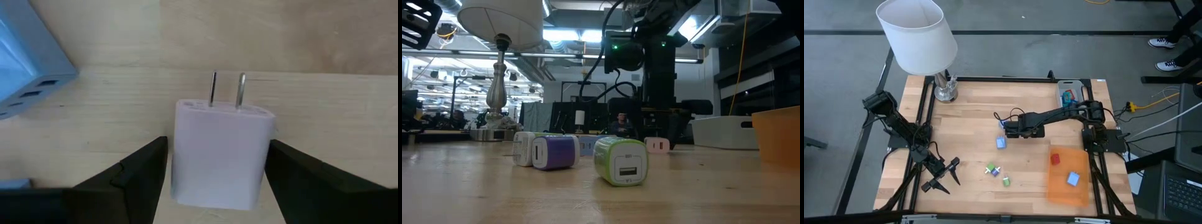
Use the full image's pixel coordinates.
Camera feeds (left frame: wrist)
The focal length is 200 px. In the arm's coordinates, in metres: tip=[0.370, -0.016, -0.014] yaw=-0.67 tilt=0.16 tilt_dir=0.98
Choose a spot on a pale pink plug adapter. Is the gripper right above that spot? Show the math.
Pale pink plug adapter: at (221, 152)
Where the gripper would land: (217, 144)
Gap right in the picture ~ -0.001 m
Gap up in the picture ~ 0.006 m, after correcting for the viewing angle (in raw pixels, the point is below the landing spot)
Picture right, in the arm's axes = (cos(yaw), sin(yaw)) = (cos(-0.67), sin(-0.67)) = (0.784, -0.621)
Picture up, in the arm's axes = (-sin(yaw), cos(yaw)) = (0.621, 0.784)
Move = gap right * picture right + gap up * picture up = -0.001 * (0.784, -0.621) + 0.006 * (0.621, 0.784) = (0.003, 0.005) m
Target = tip + move = (0.370, -0.016) + (0.003, 0.005) = (0.373, -0.011) m
Distance to move = sqrt(0.003**2 + 0.005**2) = 0.006 m
Lined up (within 0.02 m)? 0.006 < 0.02, so yes
